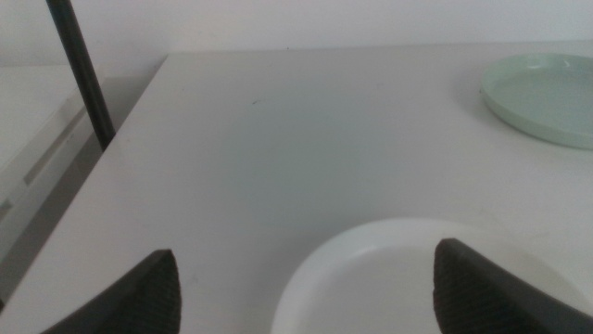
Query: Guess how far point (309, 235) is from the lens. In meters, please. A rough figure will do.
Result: The camera is 0.32 m from point (309, 235).
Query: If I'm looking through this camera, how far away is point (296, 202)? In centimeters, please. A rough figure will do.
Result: It's roughly 35 cm from the lens.
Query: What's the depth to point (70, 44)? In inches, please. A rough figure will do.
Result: Close to 17 in.
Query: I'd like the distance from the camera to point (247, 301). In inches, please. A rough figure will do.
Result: 11 in from the camera.
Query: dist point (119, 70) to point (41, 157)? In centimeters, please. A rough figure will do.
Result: Just about 24 cm.
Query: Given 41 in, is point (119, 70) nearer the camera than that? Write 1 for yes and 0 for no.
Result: 1
